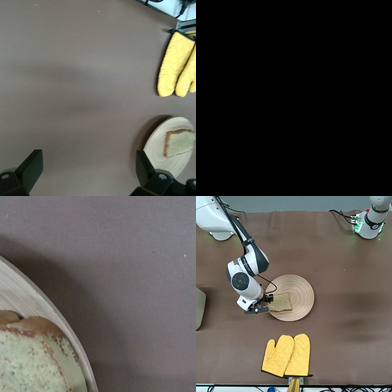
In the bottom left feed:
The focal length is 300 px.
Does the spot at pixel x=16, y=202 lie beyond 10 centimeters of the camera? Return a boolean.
True

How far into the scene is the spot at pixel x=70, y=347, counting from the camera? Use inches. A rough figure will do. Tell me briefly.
In this image, the depth of the spot at pixel x=70, y=347 is roughly 7 inches.

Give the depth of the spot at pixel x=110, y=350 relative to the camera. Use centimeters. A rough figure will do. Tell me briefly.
The spot at pixel x=110, y=350 is at a depth of 23 centimeters.

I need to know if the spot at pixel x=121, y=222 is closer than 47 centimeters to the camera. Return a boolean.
True

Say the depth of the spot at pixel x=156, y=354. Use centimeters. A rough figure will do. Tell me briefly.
Measured from the camera, the spot at pixel x=156, y=354 is 22 centimeters away.

